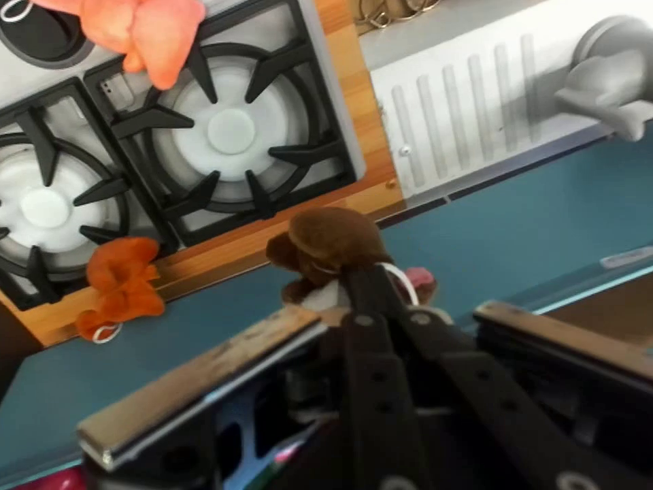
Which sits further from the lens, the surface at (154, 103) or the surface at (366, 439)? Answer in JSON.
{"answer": "surface at (154, 103)"}
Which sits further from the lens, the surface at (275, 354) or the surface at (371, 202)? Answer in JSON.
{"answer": "surface at (371, 202)"}
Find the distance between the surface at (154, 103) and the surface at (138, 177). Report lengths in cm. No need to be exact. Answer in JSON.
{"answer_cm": 5}
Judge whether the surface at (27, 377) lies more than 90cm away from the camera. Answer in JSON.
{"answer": false}
